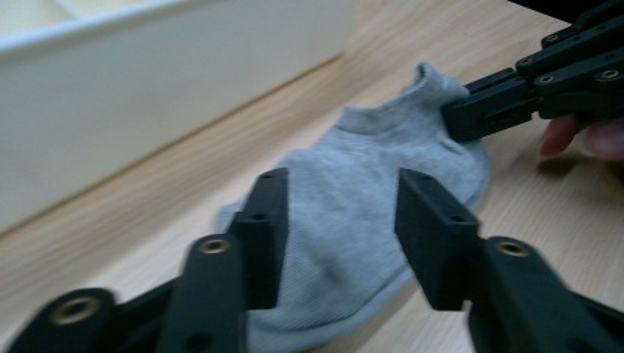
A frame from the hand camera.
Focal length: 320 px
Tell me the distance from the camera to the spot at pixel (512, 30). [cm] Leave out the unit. 32.4
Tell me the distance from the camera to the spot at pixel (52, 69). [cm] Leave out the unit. 11.2
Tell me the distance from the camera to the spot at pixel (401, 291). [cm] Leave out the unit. 12.9
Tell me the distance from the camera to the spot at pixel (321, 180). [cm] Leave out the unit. 15.6
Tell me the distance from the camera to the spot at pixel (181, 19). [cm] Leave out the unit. 13.6
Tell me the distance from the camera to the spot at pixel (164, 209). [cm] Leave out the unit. 15.5
